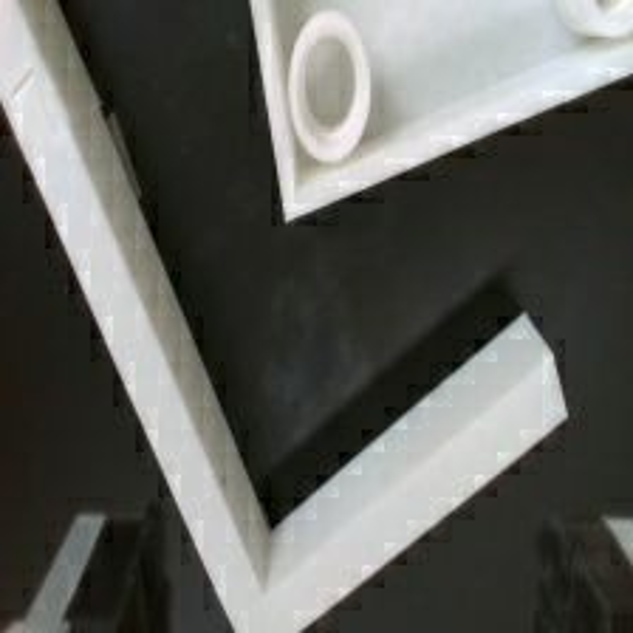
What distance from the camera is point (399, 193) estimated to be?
21.5cm

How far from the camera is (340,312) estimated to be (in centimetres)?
22.7

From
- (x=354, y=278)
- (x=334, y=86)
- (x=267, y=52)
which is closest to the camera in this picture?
(x=267, y=52)

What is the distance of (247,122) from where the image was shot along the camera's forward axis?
0.209 m

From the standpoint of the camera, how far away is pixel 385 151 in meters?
0.183

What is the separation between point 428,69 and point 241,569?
0.526 feet

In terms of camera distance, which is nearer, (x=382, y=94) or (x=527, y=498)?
(x=382, y=94)

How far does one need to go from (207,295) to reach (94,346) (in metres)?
0.060

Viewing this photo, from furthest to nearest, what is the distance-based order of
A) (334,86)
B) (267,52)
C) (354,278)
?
(354,278) > (334,86) > (267,52)

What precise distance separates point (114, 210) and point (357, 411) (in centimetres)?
12.9

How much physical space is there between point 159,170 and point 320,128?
7.9 cm

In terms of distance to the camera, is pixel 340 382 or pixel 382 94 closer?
pixel 382 94

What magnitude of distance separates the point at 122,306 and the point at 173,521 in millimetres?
86

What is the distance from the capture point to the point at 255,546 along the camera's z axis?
0.754 feet

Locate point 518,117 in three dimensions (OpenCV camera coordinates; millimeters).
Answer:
(78, -43, 177)

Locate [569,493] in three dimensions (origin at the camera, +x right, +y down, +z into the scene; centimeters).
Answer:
(13.6, 5.6, 24.6)

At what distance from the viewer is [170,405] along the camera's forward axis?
204mm

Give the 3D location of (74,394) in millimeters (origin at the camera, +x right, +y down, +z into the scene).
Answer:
(-128, 24, 234)

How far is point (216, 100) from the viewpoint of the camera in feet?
0.679

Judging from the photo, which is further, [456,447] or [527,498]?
[527,498]

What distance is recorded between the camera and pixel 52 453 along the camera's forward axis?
0.241 m

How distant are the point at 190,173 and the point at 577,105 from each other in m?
0.182

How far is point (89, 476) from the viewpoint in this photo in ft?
0.798
